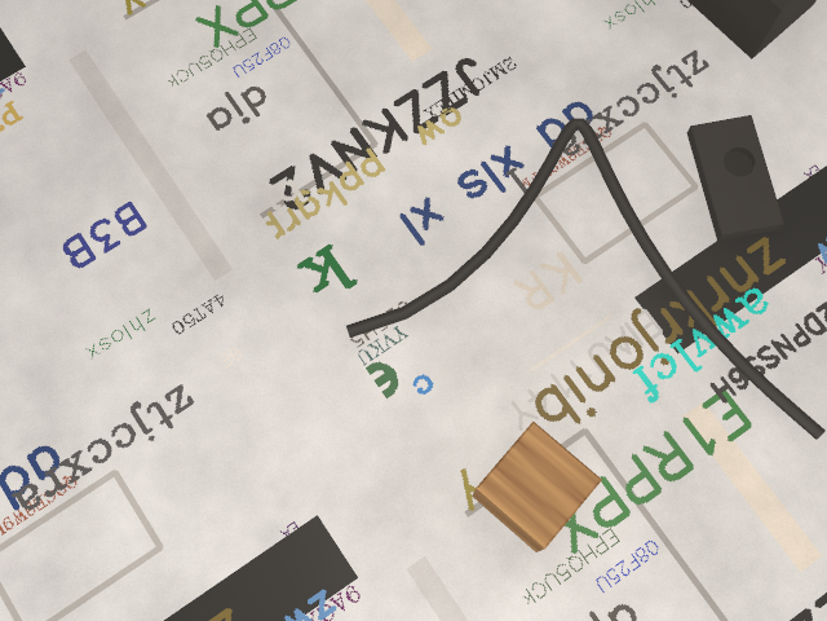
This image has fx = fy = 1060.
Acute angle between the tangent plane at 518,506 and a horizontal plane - 0°
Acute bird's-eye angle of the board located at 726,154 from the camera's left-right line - 79°
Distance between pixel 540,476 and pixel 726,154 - 21.4 centimeters
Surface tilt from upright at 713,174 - 89°
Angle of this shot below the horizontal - 75°
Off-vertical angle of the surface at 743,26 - 0°
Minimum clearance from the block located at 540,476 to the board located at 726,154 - 14.8 centimeters
